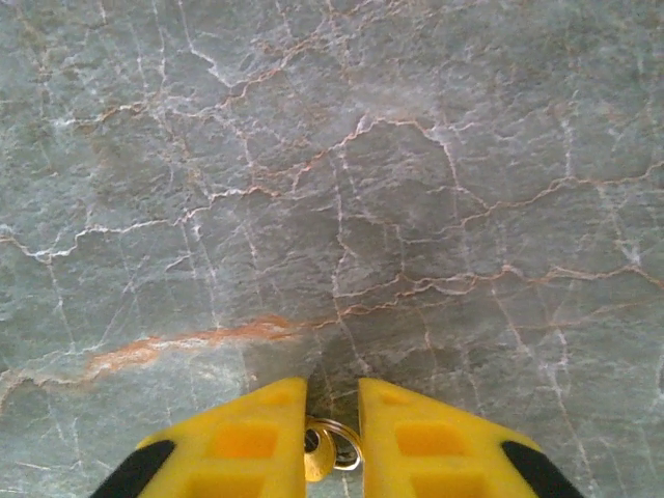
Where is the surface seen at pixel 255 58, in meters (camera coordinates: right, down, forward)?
(-0.018, -0.041, 0.088)

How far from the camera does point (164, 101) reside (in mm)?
91

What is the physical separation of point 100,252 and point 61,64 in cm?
4.4

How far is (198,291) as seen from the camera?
9.5 centimetres

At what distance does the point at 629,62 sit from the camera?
8.1cm

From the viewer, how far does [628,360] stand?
0.284 ft

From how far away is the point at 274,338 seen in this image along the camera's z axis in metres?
0.094

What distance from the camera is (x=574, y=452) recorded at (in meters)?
0.090

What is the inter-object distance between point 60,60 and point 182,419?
0.293 ft

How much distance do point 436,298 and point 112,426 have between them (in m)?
0.085

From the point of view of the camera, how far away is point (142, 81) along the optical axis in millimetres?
91

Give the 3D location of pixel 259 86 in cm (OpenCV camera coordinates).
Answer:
(-1.7, -3.5, 8.9)

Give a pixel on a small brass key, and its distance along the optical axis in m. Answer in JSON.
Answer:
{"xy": [319, 457], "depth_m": 0.092}

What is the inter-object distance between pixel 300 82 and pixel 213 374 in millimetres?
70

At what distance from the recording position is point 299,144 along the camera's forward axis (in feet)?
0.293
